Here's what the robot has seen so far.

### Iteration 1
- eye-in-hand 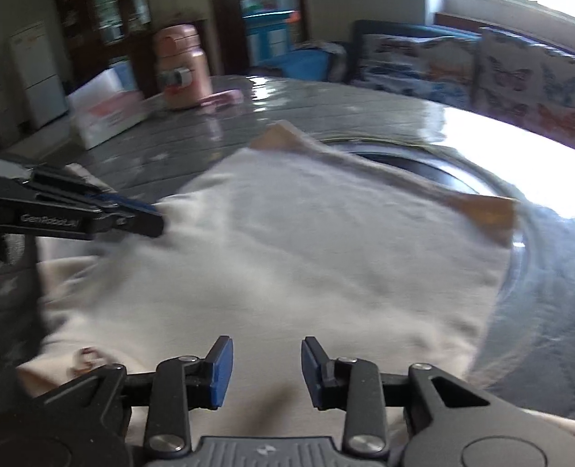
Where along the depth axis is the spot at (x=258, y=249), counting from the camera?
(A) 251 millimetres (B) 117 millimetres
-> A

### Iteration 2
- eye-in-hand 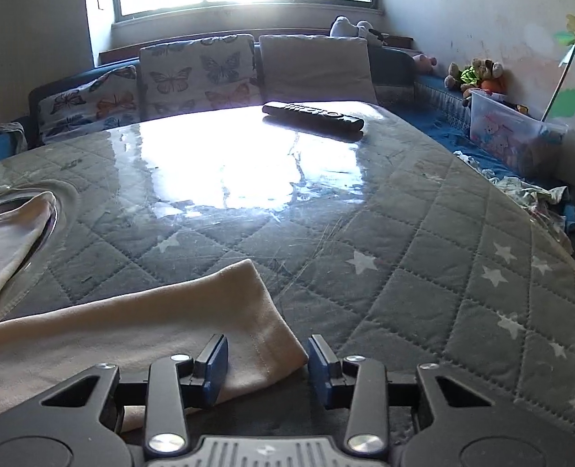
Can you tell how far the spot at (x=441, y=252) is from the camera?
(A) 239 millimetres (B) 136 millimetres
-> A
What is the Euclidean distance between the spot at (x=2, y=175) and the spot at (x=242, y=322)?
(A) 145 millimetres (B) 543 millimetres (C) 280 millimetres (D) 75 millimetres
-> B
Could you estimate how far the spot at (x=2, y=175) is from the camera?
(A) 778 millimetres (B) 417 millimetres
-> B
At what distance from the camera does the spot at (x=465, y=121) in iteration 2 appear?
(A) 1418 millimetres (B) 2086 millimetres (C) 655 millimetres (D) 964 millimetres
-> A
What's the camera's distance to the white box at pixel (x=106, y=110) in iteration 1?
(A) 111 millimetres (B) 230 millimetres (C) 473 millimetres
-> C
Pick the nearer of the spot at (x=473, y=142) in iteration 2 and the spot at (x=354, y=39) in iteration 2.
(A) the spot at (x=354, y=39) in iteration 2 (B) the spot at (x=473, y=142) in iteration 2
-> B
